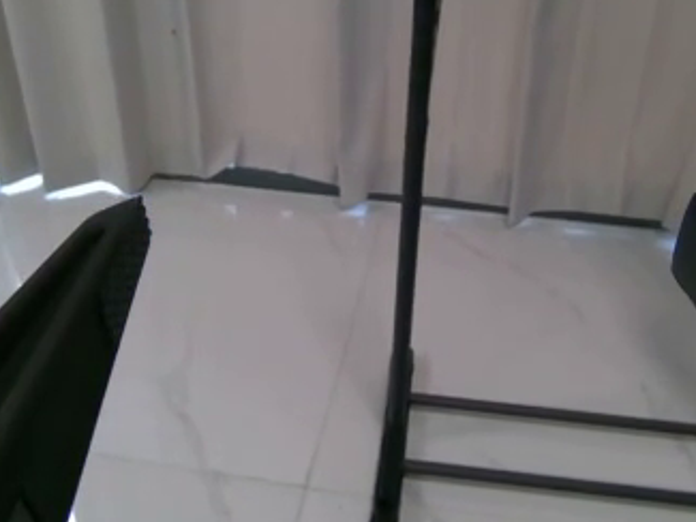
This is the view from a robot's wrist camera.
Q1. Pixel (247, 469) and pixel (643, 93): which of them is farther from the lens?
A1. pixel (643, 93)

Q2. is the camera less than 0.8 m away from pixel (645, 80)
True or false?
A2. False.

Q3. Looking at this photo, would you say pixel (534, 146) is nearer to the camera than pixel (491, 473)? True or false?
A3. False.

